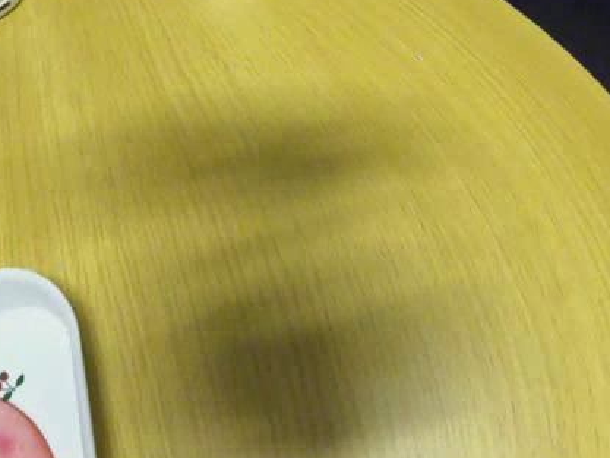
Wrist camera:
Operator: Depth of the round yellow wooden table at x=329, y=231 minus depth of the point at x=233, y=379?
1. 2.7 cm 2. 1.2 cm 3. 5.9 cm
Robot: 1.
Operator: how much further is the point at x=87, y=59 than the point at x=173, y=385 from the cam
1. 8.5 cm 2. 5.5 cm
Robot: 1.
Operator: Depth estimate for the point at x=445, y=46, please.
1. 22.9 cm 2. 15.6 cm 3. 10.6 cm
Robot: 1.
